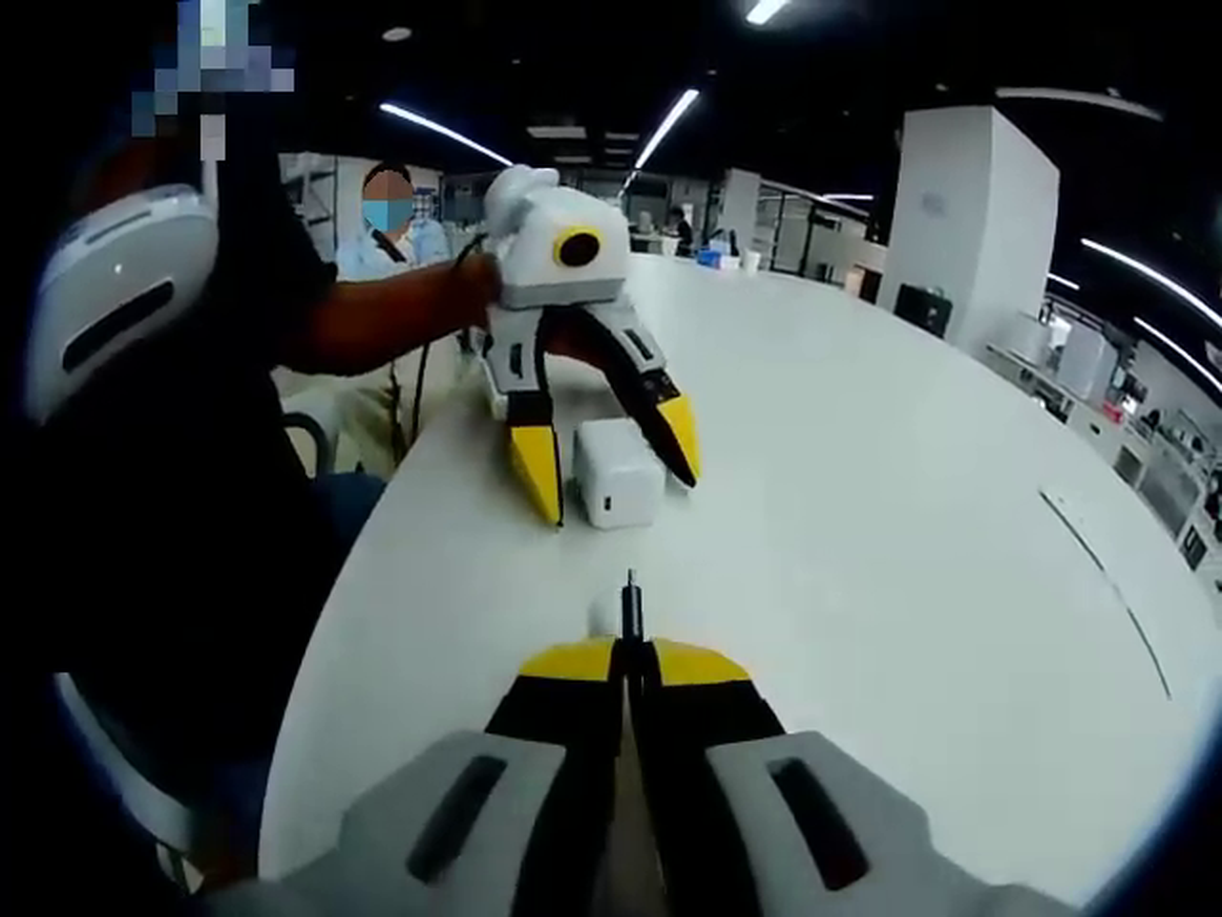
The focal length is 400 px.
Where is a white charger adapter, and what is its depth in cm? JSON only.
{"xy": [621, 476], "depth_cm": 17.6}
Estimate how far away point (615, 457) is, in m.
0.181
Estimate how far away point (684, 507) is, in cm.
21.3
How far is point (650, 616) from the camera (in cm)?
15.4
